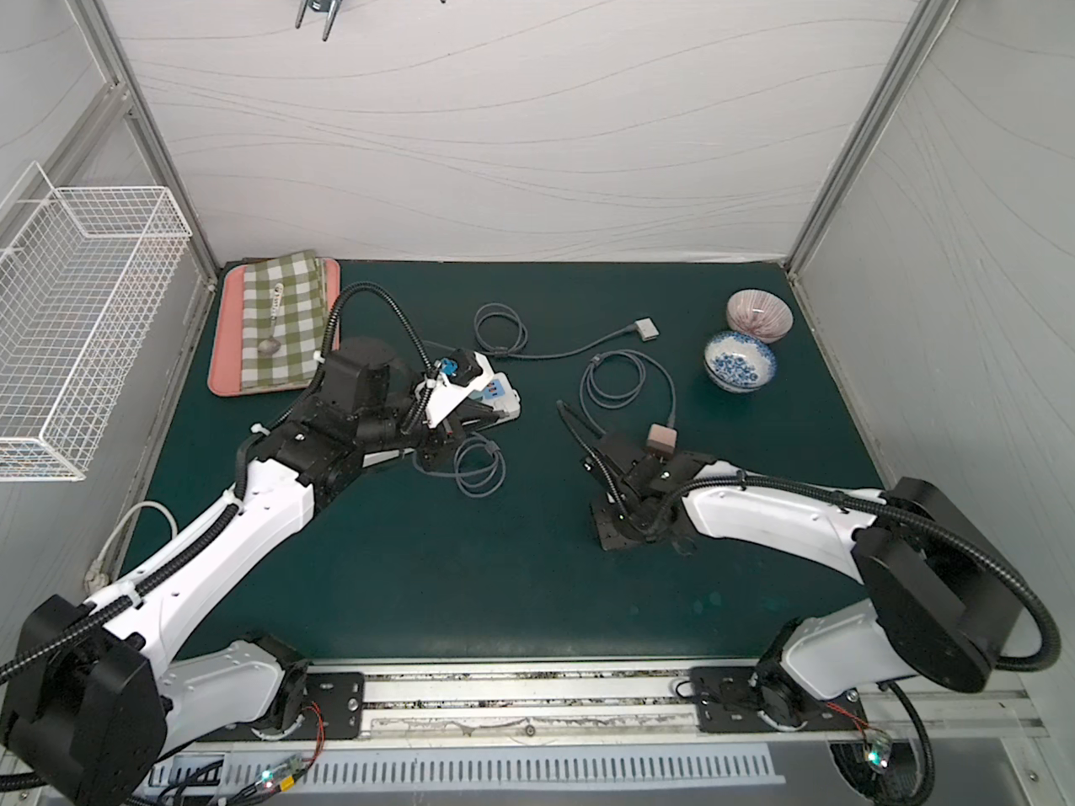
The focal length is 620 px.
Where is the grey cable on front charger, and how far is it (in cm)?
(479, 461), 95.6 cm
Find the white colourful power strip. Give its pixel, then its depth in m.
(500, 394), 1.015 m
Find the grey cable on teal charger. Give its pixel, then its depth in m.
(500, 329), 1.117 m
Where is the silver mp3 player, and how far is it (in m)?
(648, 330), 1.118 m
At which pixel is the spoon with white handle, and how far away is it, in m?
(271, 345), 1.092 m
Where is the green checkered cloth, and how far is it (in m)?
(281, 328), 1.133 m
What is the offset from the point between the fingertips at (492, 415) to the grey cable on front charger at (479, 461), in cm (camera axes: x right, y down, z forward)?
-1.6, 10.2, 19.9
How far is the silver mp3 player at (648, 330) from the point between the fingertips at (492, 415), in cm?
47.4
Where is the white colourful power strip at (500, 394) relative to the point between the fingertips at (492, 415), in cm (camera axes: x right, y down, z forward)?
1.7, 0.5, 25.9
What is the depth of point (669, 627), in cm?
82.6
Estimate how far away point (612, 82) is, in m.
0.96
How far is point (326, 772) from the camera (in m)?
0.71
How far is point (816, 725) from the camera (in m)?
0.74
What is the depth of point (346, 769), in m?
0.71
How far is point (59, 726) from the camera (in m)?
0.41
